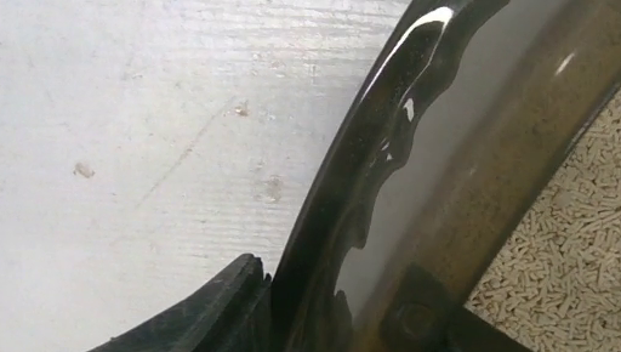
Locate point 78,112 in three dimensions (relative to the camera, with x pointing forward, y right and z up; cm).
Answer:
(21.4, -9.0, 2.5)

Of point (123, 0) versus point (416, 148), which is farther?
point (123, 0)

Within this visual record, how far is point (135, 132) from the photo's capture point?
0.212 meters

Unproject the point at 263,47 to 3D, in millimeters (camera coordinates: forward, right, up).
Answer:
(196, -16, 46)

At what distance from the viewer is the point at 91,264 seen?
8.93 inches

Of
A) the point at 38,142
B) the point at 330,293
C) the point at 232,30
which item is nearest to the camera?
the point at 330,293

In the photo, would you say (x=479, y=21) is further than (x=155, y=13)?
No

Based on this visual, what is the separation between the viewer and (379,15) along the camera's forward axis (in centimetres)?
18.6

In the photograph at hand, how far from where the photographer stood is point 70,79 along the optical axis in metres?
0.212

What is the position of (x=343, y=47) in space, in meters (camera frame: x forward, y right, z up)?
(0.191, 0.013, 0.046)

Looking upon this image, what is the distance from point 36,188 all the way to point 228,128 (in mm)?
87

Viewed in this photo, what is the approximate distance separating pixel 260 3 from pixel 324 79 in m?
0.035

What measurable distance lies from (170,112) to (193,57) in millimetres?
23

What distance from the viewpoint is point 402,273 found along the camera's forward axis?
85 millimetres

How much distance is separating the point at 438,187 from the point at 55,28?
0.181 meters

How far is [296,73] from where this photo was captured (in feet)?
0.641

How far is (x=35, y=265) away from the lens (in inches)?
9.12

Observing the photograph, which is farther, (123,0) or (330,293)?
(123,0)

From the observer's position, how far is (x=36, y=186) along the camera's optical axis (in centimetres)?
22.4

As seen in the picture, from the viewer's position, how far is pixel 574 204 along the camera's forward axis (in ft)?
0.572

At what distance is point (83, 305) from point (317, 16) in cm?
15.7

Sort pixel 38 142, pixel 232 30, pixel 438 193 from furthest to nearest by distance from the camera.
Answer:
pixel 38 142, pixel 232 30, pixel 438 193
